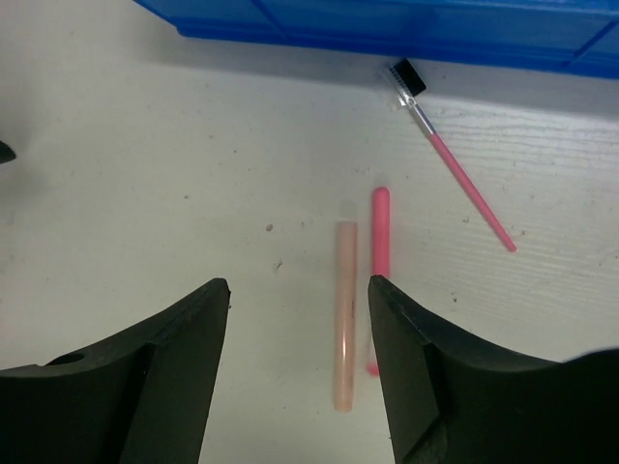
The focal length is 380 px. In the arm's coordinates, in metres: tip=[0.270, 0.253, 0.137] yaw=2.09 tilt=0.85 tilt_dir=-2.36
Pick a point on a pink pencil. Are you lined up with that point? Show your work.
Pink pencil: at (379, 253)
Going straight down, the gripper lands at: (352, 253)
Offset right in the picture ≈ 0.018 m
Offset up in the picture ≈ 0.000 m
Picture right, in the arm's axes = (cos(yaw), sin(yaw)) = (cos(2.09), sin(2.09)) = (-0.496, 0.868)
Picture up, in the arm's axes = (-sin(yaw), cos(yaw)) = (-0.868, -0.496)
Move = offset right · picture right + offset up · picture up = 0.018 · (-0.496, 0.868) + 0.000 · (-0.868, -0.496) = (-0.009, 0.016) m
Target = tip + move = (0.270, 0.253) + (-0.009, 0.016) = (0.261, 0.269) m
Length of the move = √((-0.009)² + 0.016²) = 0.018 m
Lined up (within 0.02 m)? 0.018 < 0.02, so yes
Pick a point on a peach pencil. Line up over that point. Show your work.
Peach pencil: at (345, 313)
Going straight down, the gripper lands at: (352, 253)
Offset right in the picture ≈ -0.005 m
Offset up in the picture ≈ -0.041 m
Picture right, in the arm's axes = (cos(yaw), sin(yaw)) = (cos(2.09), sin(2.09)) = (-0.496, 0.868)
Picture up, in the arm's axes = (-sin(yaw), cos(yaw)) = (-0.868, -0.496)
Move = offset right · picture right + offset up · picture up = -0.005 · (-0.496, 0.868) + (-0.041) · (-0.868, -0.496) = (0.038, 0.016) m
Target = tip + move = (0.270, 0.253) + (0.038, 0.016) = (0.308, 0.269) m
Length of the move = √(0.038² + 0.016²) = 0.041 m
Lined up before moving (within 0.02 m)? 0.041 ≥ 0.02, so no
